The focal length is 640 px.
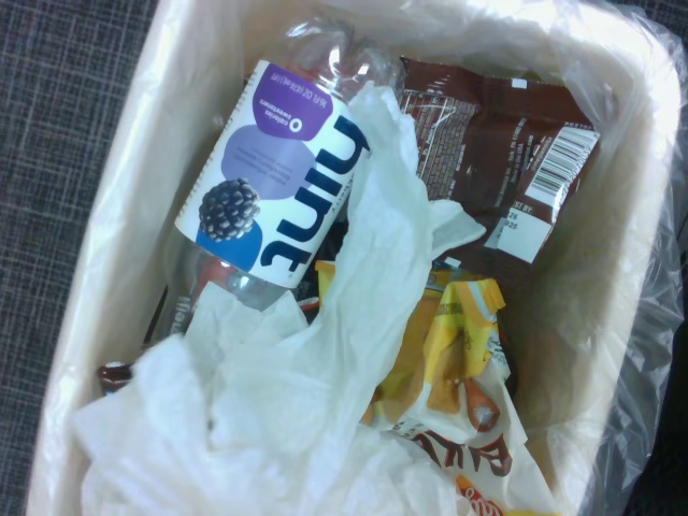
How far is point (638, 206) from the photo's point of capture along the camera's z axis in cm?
26.5

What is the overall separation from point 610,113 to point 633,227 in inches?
2.14

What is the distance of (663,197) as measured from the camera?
10.38 inches

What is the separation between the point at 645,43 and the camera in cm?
26.6

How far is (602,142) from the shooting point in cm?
29.0

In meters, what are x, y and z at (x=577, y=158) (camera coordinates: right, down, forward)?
(0.099, -0.045, 0.285)

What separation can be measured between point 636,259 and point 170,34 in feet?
0.681

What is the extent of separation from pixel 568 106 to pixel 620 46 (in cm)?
3.4

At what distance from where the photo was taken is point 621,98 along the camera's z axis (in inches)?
10.92

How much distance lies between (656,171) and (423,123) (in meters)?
0.104

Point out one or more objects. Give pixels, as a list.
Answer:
- clear purple-labelled bottle [280, 182]
- crumpled white paper tissue [290, 397]

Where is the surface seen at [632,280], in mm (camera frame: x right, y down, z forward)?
(114, 7, 265)

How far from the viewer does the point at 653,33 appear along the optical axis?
266 millimetres

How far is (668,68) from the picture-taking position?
26.5cm

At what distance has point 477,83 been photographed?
309 millimetres
